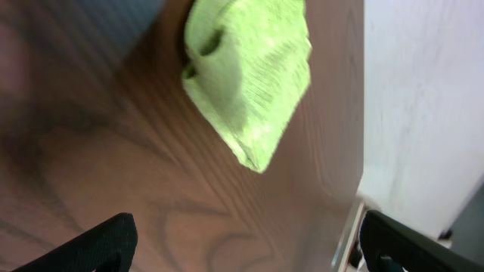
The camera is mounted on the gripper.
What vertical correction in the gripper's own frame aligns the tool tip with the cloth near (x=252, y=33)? up: 59mm
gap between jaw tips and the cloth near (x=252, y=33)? 161mm
